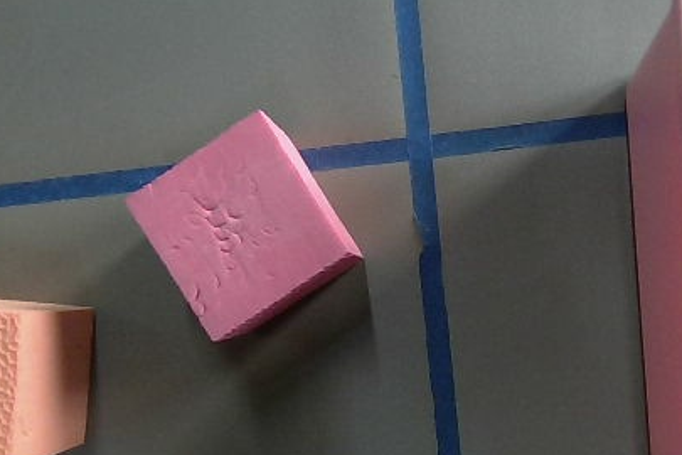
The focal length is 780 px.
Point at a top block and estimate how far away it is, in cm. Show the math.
Pixel: (250, 238)
Opposite edges: (171, 272), (315, 182)
Size in the image = sqrt((315 - 171)^2 + (272 - 182)^2) = 170 px
Real size ≈ 6.2 cm
Distance from the camera = focal length * real size / size in the image = 780 * 6.2 / 170 = 28.4 cm
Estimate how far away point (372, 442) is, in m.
0.339
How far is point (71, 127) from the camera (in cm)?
34.2
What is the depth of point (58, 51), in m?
0.341
